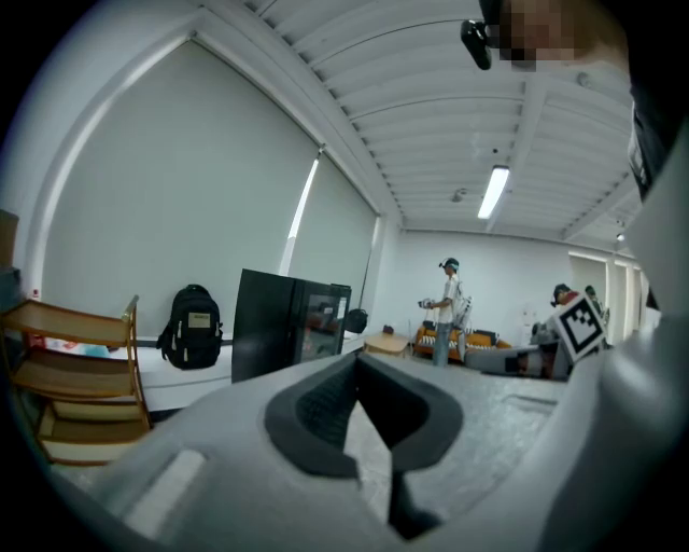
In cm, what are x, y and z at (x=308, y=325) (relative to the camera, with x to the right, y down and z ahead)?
(-15.4, 18.8, 57.9)

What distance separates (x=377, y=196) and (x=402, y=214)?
1.151 meters

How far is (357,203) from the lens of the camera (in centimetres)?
249.2

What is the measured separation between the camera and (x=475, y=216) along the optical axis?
2.771 m

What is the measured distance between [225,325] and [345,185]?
2183 millimetres

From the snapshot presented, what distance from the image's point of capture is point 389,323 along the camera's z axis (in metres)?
3.611

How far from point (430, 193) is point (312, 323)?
2993mm

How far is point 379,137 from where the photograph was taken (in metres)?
1.670

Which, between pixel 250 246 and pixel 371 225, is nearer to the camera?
pixel 250 246

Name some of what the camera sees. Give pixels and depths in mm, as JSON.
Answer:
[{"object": "fridge", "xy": [285, 322], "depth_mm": 528}]

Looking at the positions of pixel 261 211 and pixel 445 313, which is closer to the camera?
pixel 261 211

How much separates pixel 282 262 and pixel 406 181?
7.642 feet

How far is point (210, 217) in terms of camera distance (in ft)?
2.944

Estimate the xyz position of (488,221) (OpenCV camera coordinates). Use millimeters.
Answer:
(2788, -1073, 2606)

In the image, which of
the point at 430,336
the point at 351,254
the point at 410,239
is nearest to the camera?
the point at 351,254

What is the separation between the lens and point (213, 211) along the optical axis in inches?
35.81

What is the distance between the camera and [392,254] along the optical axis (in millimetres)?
3539

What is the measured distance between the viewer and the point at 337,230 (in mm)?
2127
